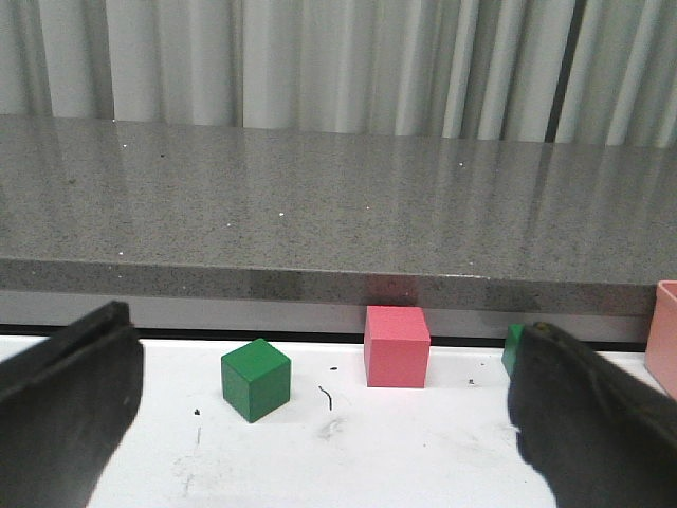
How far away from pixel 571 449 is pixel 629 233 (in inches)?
27.82

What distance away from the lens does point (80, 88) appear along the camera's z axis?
43.01 inches

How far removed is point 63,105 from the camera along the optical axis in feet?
3.60

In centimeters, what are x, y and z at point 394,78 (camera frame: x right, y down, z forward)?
(11.4, -31.4, 107.9)

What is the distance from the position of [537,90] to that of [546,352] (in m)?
1.11

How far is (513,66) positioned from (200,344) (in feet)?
2.81

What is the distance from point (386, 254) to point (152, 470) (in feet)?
1.04

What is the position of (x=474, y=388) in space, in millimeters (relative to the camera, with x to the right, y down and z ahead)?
(140, 164, 540)

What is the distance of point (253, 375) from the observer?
0.47m

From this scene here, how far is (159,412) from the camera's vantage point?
48.9 centimetres

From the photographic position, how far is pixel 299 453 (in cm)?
45.4

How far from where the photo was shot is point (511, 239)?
0.66 m

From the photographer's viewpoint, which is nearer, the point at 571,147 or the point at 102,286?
the point at 102,286

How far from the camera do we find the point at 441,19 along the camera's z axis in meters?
1.04

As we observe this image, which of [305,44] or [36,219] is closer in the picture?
[36,219]

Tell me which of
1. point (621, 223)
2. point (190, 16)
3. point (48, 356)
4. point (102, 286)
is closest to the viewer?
point (48, 356)

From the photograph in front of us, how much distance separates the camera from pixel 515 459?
0.46 metres

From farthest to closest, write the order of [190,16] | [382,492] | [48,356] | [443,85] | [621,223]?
[443,85] → [190,16] → [621,223] → [382,492] → [48,356]

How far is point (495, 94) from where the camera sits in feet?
3.56

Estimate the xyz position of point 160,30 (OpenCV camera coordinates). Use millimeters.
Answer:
(-358, -401, 1046)

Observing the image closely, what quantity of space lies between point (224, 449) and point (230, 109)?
0.81 m

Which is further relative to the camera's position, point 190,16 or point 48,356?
point 190,16
